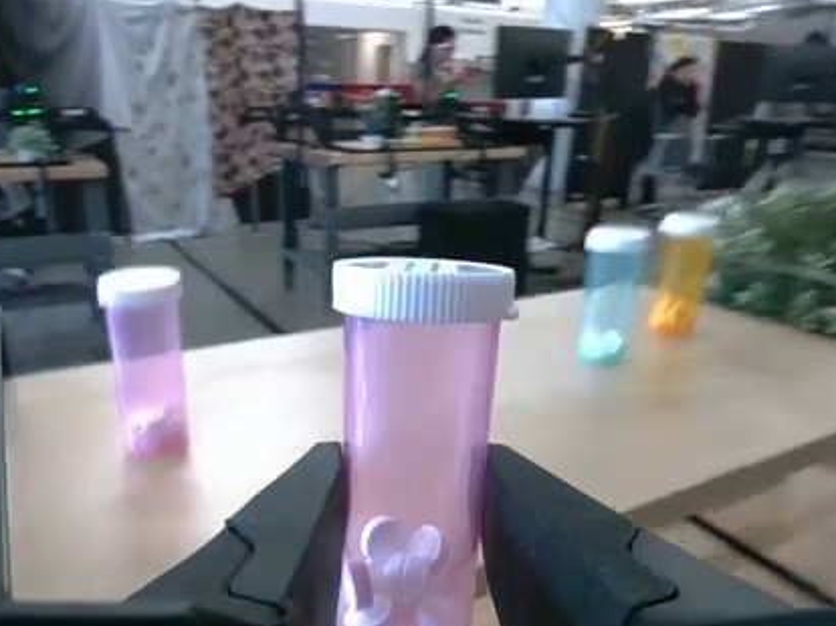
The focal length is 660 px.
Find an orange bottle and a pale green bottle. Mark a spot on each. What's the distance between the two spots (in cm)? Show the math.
Orange bottle: pixel (683, 271), depth ≈ 34.1 cm
Pale green bottle: pixel (614, 293), depth ≈ 29.0 cm
Difference in the image plane ≈ 5.9 cm
Depth difference = 34.1 - 29.0 = 5.1 cm
Total distance = √(difference in the image plane² + depth difference²) = √(5.9² + 5.1²) = 7.8 cm
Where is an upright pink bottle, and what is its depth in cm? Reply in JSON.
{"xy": [416, 459], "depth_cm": 9.6}
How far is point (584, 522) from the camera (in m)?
0.076
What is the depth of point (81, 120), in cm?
256.9
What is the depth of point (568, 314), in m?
0.396
